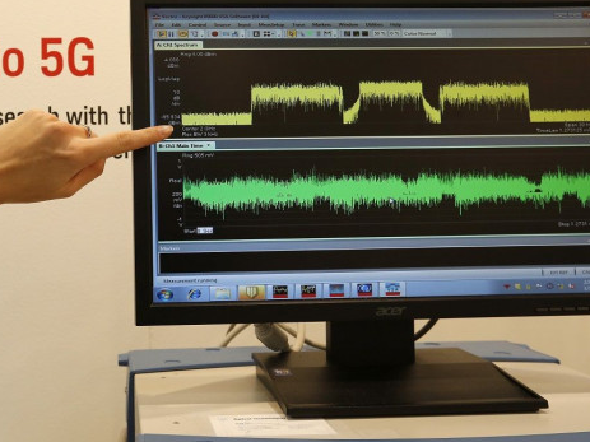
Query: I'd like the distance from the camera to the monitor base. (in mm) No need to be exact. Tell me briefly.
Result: 1100 mm from the camera.
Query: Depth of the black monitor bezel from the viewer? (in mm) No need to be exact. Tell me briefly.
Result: Estimated at 1115 mm.
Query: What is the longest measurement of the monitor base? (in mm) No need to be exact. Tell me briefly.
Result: Somewhere around 253 mm.
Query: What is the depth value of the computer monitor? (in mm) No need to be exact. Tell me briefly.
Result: Approximately 1124 mm.
